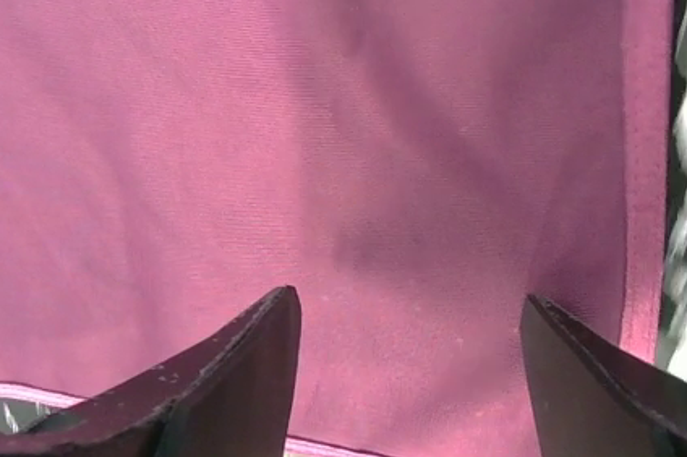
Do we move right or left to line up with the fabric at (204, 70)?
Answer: Left.
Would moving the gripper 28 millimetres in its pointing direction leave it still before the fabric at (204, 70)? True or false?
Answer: True.
